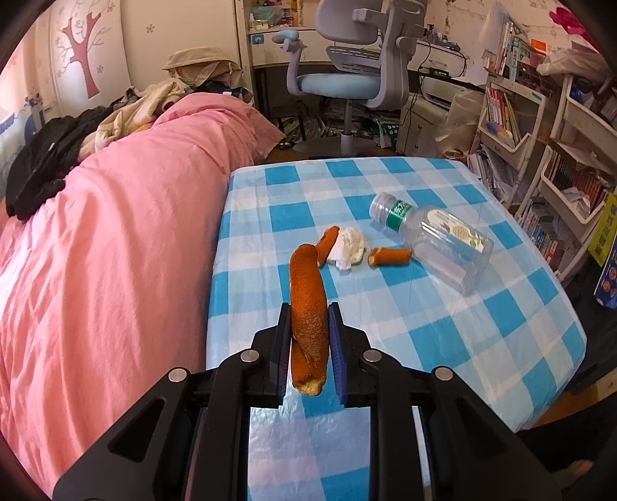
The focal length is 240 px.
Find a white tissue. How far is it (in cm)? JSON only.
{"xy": [348, 251], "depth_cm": 26.2}
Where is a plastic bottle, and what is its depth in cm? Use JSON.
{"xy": [448, 247], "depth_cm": 22.3}
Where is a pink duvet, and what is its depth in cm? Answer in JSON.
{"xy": [106, 277], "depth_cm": 19.3}
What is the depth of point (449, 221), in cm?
23.5
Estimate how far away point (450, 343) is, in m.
0.19
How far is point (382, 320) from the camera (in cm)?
21.9
